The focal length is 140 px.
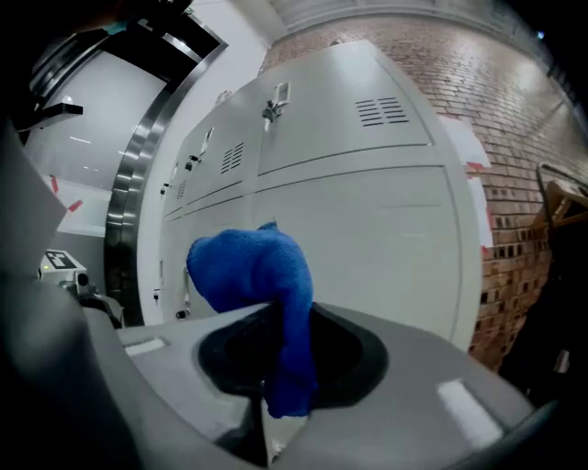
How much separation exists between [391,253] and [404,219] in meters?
0.04

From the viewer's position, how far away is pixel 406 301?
0.11m

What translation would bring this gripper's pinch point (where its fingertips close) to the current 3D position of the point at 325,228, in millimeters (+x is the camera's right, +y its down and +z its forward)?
(43, -60, 56)

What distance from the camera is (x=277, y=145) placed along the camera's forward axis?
8.41 inches

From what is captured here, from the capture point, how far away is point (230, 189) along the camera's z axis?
25.3 cm

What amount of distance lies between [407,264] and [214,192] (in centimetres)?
36.1

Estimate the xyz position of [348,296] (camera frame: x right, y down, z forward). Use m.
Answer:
(0.060, 0.069, 0.141)

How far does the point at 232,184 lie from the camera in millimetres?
252

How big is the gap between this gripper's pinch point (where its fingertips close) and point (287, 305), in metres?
0.008

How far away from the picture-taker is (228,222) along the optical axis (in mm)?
244

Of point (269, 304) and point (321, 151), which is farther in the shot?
point (321, 151)

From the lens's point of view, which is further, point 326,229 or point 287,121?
point 287,121

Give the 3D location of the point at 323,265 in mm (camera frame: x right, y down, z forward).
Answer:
(34, 37, 159)

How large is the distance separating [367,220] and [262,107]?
0.34 m

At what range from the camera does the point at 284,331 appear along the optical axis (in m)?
0.09

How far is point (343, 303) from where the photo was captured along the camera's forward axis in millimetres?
143

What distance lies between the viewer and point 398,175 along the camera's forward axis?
129 millimetres

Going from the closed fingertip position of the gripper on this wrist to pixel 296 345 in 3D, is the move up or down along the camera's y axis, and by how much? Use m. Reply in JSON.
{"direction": "down", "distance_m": 0.034}

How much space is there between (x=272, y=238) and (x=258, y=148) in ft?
0.70

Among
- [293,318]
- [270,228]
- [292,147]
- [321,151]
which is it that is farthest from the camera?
[292,147]

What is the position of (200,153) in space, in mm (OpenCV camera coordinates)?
(-306, -261, 362)

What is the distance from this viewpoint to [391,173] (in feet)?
0.44

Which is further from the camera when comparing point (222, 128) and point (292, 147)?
point (222, 128)

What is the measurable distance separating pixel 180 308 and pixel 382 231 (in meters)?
0.54

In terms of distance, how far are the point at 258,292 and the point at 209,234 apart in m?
0.23

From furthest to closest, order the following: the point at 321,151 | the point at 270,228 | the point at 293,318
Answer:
the point at 321,151 → the point at 270,228 → the point at 293,318

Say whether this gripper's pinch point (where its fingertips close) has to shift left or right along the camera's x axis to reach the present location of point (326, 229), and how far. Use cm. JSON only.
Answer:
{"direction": "right", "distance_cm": 4.4}
